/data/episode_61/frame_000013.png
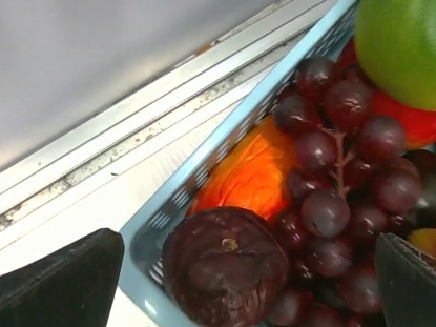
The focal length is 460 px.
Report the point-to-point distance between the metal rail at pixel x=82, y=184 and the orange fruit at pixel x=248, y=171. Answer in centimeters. Roughly 12.3 cm
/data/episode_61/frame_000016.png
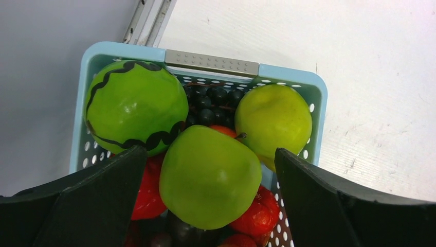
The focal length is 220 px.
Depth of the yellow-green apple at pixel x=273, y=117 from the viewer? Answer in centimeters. Roughly 18.1 cm
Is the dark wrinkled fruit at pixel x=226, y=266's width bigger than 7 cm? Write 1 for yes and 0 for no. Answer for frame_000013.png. 0
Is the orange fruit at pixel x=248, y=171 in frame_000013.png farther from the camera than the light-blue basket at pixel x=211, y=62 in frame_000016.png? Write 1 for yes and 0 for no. 1
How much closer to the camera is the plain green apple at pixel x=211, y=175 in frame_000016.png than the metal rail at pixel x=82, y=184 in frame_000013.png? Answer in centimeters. 13.8 cm
